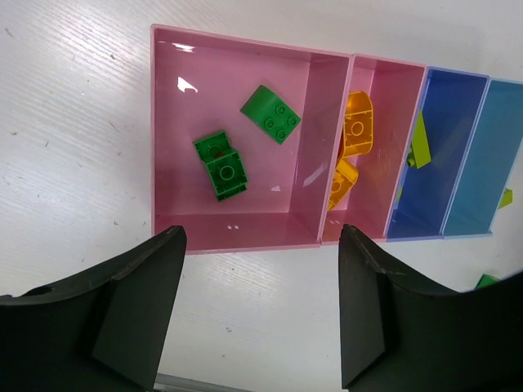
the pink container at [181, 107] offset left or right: 7 cm to the left
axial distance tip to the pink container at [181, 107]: 16 cm
